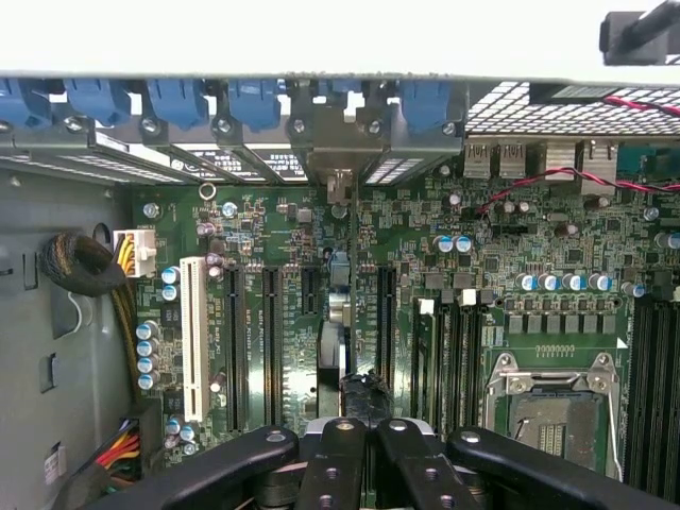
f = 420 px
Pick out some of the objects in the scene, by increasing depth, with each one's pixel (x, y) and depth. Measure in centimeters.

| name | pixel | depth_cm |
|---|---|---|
| blue plastic clip | [24, 103] | 10.0 |
| blue plastic clip | [182, 103] | 10.0 |
| blue plastic clip | [107, 102] | 10.1 |
| blue plastic clip | [255, 103] | 10.1 |
| blue plastic clip | [424, 104] | 10.1 |
| black cable bundle | [78, 264] | 16.6 |
| white power connector | [143, 252] | 20.4 |
| white pci slot | [192, 270] | 21.1 |
| silver capacitor | [206, 228] | 21.8 |
| silver capacitor | [547, 282] | 21.9 |
| silver capacitor | [149, 329] | 21.9 |
| silver capacitor | [148, 380] | 22.0 |
| silver capacitor | [635, 290] | 22.2 |
| black expansion slot | [309, 275] | 22.3 |
| silver capacitor | [174, 424] | 22.4 |
| black memory slot | [272, 277] | 22.4 |
| green motherboard | [517, 324] | 22.5 |
| black memory slot | [386, 323] | 22.6 |
| black memory slot | [236, 363] | 22.7 |
| black expansion slot | [652, 438] | 23.5 |

